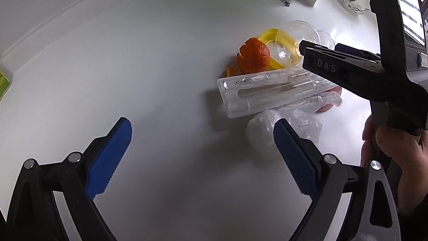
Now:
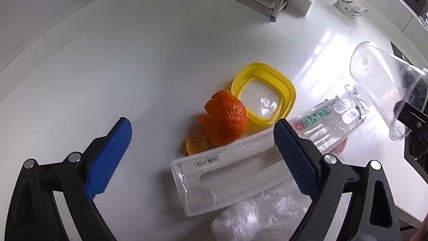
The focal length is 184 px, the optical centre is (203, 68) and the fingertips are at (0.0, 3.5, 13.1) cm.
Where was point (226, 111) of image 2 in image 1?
[257, 47]
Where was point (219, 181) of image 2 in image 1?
[252, 95]
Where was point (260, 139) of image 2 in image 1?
[279, 73]
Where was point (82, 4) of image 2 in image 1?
out of view
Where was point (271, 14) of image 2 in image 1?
[285, 1]
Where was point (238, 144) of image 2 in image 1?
[264, 74]
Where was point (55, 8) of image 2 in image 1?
out of view
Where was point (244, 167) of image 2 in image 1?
[269, 89]
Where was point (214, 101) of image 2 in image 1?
[246, 45]
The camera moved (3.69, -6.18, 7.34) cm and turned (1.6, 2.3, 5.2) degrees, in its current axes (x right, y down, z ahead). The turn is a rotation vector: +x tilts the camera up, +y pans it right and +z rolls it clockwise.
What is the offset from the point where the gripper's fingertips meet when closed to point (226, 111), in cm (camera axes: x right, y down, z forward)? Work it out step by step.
In image 1: (257, 47)
Lens distortion: small
With the camera's turn undone = (257, 47) rotated by (-1.6, -2.3, -5.2) degrees = (247, 48)
Disparity in y = 48 − 111 = -63 px
Pixels from centre = 48 − 68 = -20 px
Depth = (focal length × move down − pixels from centre × move ahead) ÷ disparity = (184 × (-6.18) − (-20) × 7.34) ÷ (-63) = (-1137.12 − (-146.8)) ÷ (-63) = -990.32 ÷ (-63) = 15.7 cm
Right of the camera = (x − centre x) × depth ÷ focal length = (226 − 203) × 15.7 ÷ 184 = 2.0 cm
Down from the camera = (y − centre y) × depth ÷ focal length = (111 − 68) × 15.7 ÷ 184 = 3.7 cm
From the fingertips = (right, down, depth) − fingertips = (2.0, 3.7, 15.7) − (0.0, 3.5, 13.1) = (2.0, 0.2, 2.6) cm
Would closing now pinch that exact spot? no
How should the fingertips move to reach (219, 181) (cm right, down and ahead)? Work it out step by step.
In image 1: (252, 95)
Lens distortion: too large to triangulate
Depth by eye ≈ 14.0 cm
Right of the camera ≈ 1.5 cm
Down from the camera ≈ 9.9 cm
From the fingertips = (right, down, depth) − fingertips = (1.5, 9.9, 14.0) − (0.0, 3.5, 13.1) = (1.5, 6.4, 0.9) cm
Would closing now pinch that exact spot? no
